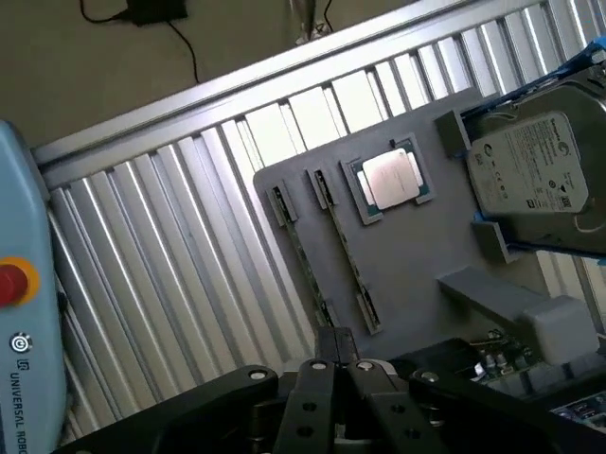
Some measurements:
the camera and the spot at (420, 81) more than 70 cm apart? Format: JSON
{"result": false}

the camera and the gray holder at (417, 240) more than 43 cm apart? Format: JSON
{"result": false}

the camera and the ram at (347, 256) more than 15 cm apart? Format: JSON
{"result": true}

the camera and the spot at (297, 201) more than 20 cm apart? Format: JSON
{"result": true}

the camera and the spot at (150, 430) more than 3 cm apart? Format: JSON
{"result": true}

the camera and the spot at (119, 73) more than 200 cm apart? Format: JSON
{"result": false}

